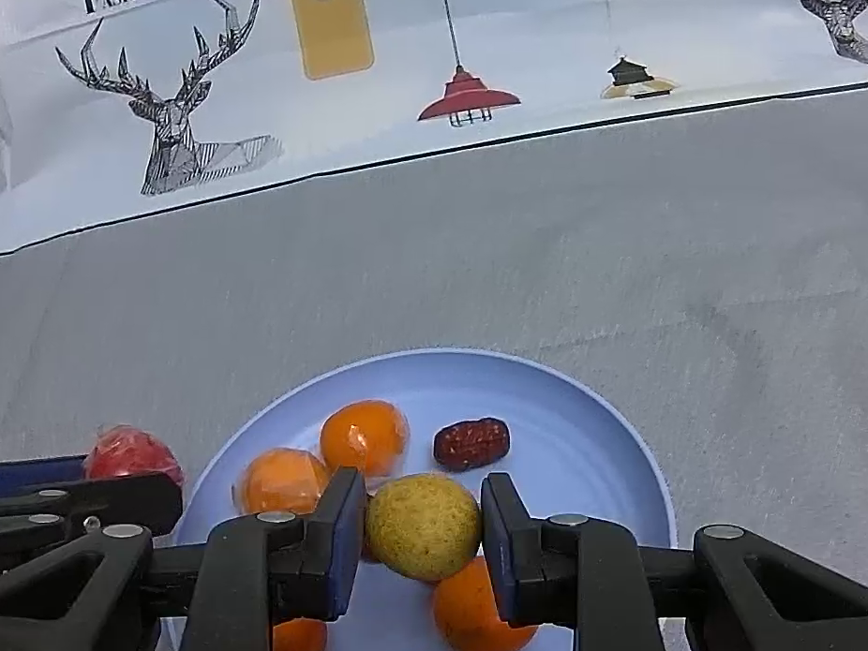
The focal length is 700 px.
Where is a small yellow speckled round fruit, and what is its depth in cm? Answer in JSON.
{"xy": [423, 521], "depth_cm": 12.4}
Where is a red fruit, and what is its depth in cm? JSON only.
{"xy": [121, 453], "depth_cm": 19.8}
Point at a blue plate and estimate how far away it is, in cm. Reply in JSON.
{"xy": [574, 453], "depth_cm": 29.2}
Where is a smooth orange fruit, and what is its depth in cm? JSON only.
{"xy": [465, 610], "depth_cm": 22.9}
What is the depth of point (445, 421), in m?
0.321
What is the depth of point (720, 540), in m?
0.087
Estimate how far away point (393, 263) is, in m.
0.424
